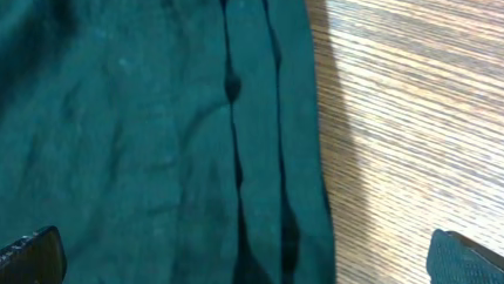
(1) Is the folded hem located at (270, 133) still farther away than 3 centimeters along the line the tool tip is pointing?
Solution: yes
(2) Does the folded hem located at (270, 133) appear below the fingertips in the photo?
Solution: no
